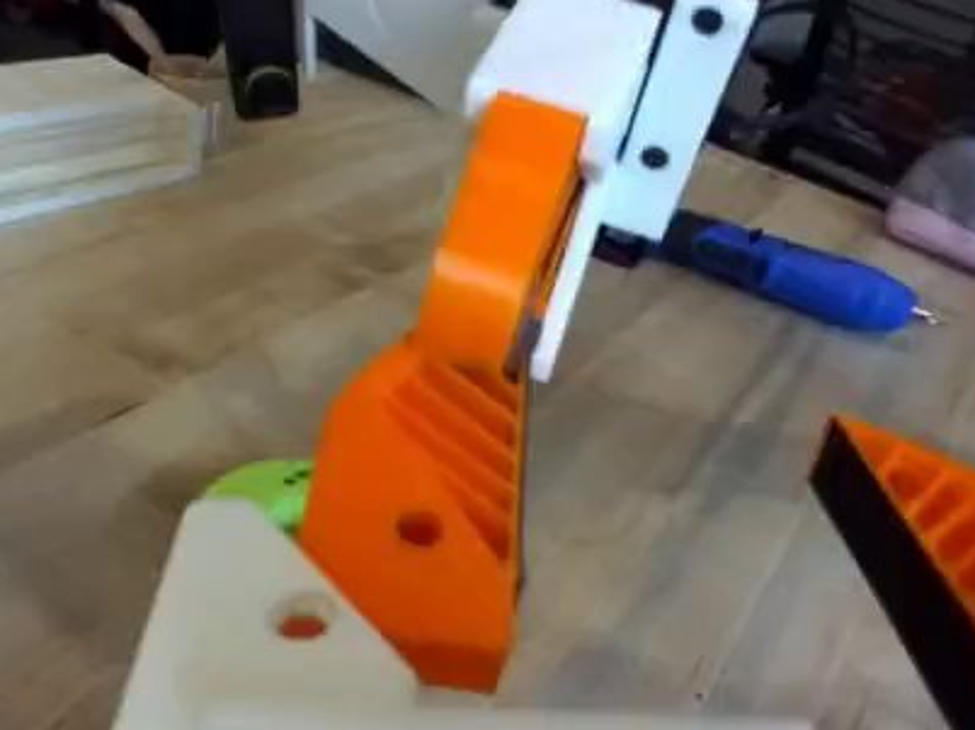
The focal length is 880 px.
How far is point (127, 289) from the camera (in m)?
0.527
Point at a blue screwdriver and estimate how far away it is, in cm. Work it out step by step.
Location: (825, 284)
Edge pixels: (789, 307), (809, 247)
Size in the image = √((809 - 789)² + (307 - 247)²) = 63 px
Physical size ≈ 4.5 cm
Distance = focal length · physical size / size in the image = 880 · 4.5 / 63 = 62.9 cm
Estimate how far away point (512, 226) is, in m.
0.181
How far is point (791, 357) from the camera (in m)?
0.611
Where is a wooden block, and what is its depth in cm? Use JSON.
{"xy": [1, 141], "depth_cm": 55.7}
